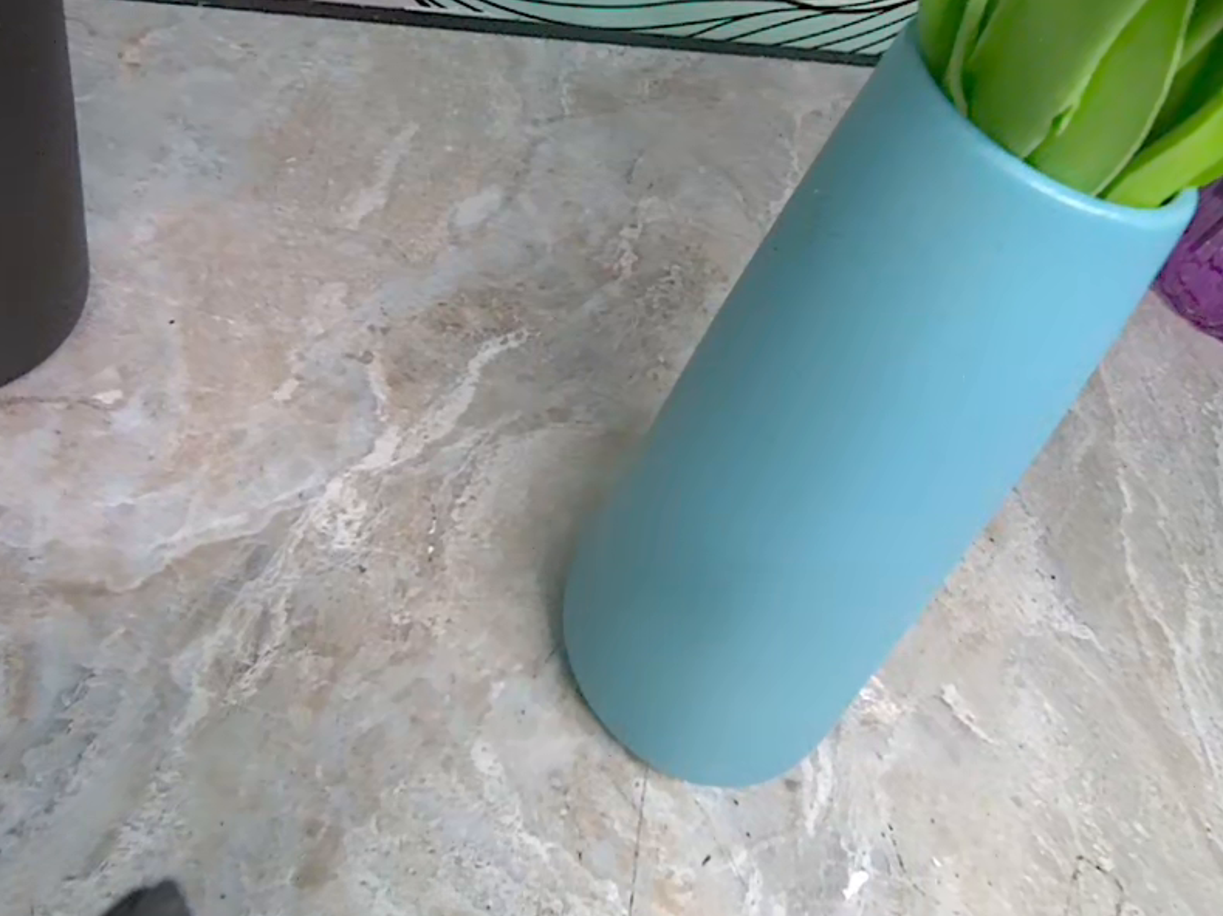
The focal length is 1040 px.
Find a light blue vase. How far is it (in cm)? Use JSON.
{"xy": [921, 319], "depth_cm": 22.0}
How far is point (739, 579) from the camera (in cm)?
27.5
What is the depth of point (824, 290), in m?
0.233
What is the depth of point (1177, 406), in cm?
57.7
